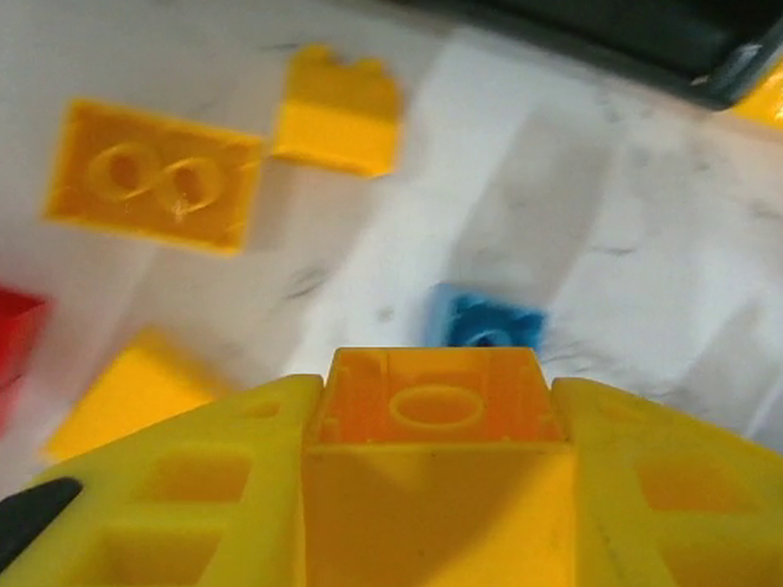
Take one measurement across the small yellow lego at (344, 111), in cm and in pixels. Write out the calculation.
True span: about 3.0 cm
Edges: (286, 98), (399, 123)
Span in pixels = sqrt((399 - 286)^2 + (123 - 98)^2) = 116 px
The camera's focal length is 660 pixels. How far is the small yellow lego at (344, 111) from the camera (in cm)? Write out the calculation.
Depth = focal length * true span / span in pixels = 660 * 3.0 / 116 = 17.1 cm
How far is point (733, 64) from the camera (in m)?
0.195
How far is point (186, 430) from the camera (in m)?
0.074
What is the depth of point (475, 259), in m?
0.214
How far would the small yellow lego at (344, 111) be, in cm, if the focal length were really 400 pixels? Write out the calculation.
Depth = focal length * true span / span in pixels = 400 * 3.0 / 116 = 10.3 cm
